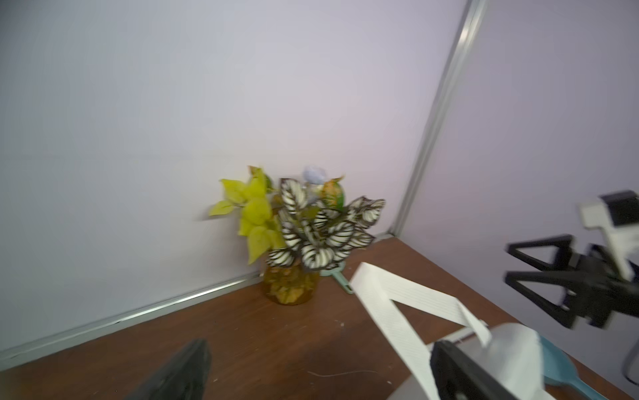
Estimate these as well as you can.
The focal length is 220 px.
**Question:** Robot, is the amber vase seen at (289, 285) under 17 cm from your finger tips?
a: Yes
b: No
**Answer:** b

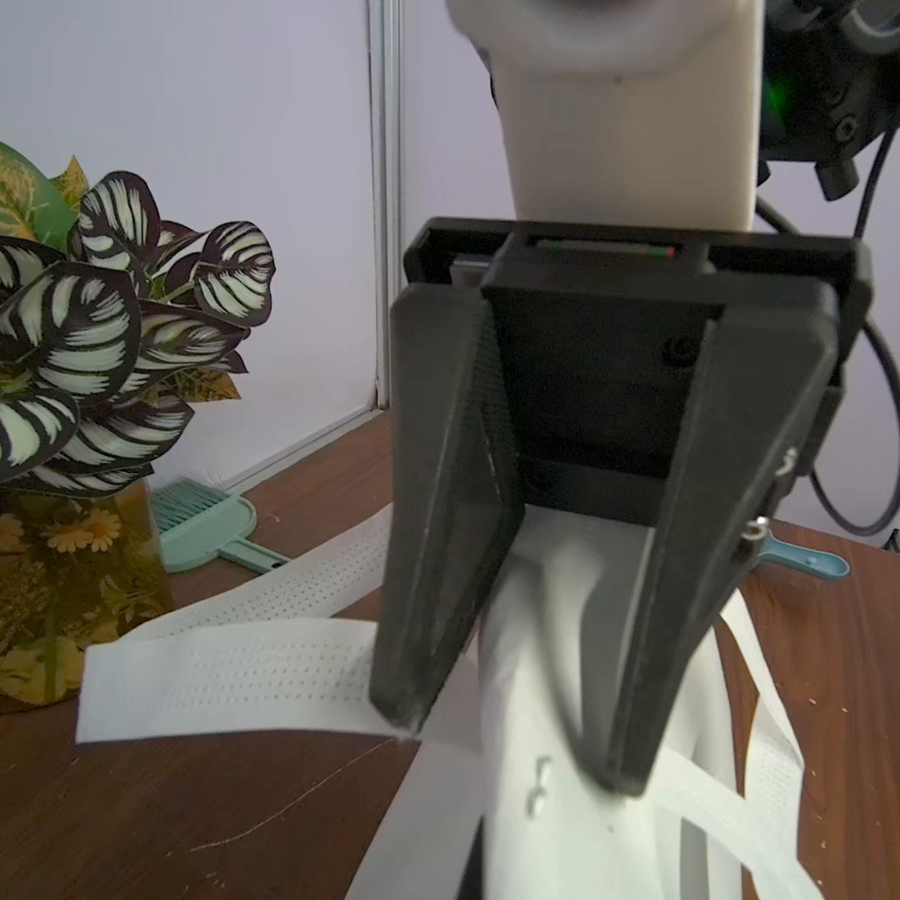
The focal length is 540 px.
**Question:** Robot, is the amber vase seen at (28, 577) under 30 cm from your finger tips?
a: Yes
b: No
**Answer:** b

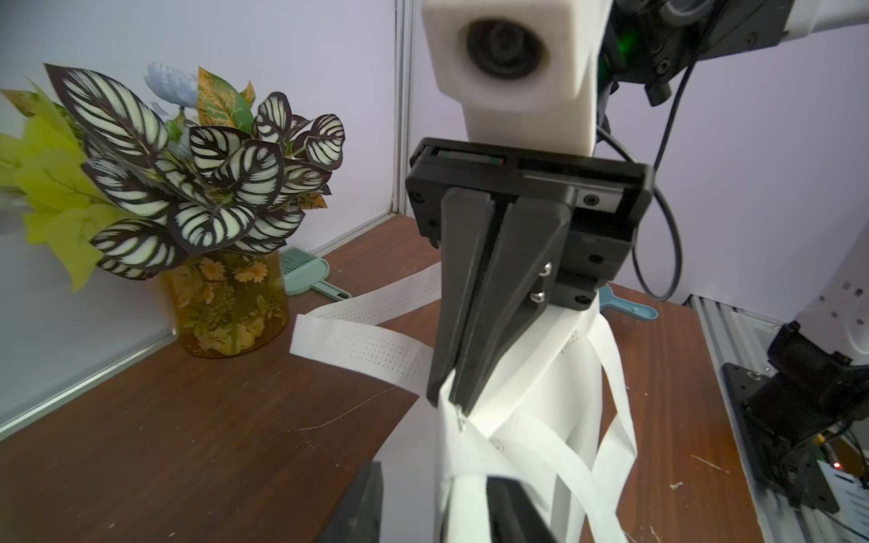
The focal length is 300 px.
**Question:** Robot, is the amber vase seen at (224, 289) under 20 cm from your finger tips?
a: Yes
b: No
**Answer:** b

